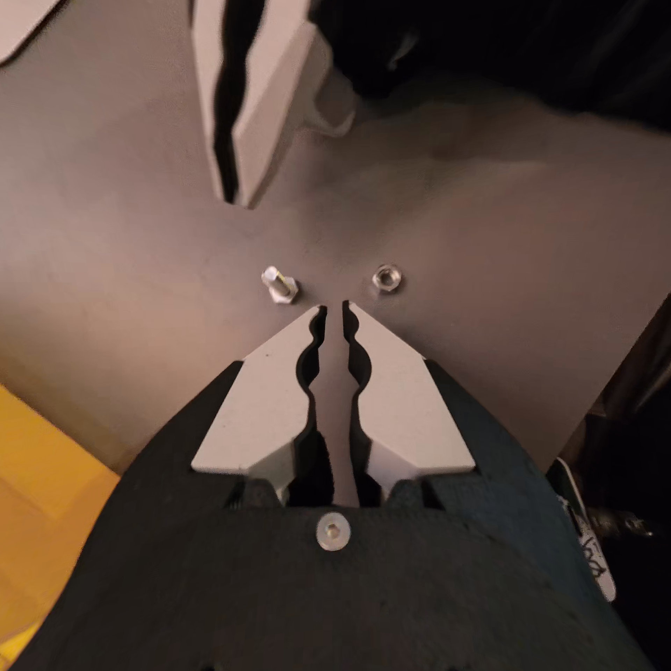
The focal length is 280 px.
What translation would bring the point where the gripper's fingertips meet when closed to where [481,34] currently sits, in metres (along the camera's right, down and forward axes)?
(0.085, -0.160, 0.012)

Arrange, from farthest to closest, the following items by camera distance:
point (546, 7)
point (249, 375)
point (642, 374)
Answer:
1. point (642, 374)
2. point (546, 7)
3. point (249, 375)

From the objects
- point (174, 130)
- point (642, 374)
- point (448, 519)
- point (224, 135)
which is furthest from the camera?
point (174, 130)

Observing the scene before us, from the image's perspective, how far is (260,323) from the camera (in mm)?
183

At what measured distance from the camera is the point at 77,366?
187 millimetres

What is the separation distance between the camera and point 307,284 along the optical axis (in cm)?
18.4

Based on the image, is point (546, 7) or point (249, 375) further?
point (546, 7)

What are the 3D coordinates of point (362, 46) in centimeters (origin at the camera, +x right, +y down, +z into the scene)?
(1.3, -14.0, 13.6)

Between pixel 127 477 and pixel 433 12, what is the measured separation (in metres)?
0.246

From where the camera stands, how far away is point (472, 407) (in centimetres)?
7.8

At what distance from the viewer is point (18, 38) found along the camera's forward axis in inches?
8.37

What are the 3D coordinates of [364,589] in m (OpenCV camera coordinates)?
(0.004, 0.038, 0.043)

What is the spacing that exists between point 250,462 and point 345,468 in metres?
0.122

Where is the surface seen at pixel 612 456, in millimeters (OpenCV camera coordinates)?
(161, 70, 164)

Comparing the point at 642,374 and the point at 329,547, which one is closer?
the point at 329,547

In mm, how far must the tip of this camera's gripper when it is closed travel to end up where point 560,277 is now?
143

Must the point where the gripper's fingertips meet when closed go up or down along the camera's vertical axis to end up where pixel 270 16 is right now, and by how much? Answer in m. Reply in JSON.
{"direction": "up", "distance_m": 0.093}

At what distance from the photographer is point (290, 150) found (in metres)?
0.195

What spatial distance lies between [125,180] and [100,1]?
0.495 feet

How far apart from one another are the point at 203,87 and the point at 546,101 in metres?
0.212

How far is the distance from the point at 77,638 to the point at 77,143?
0.949ft

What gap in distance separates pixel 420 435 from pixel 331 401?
10.9cm

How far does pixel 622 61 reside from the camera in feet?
0.525

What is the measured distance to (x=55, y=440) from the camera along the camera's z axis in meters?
0.170

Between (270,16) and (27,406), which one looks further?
(27,406)

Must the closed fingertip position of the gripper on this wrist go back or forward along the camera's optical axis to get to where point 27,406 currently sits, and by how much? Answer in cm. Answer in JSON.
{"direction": "forward", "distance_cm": 3.1}

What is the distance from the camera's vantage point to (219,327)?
7.27 inches
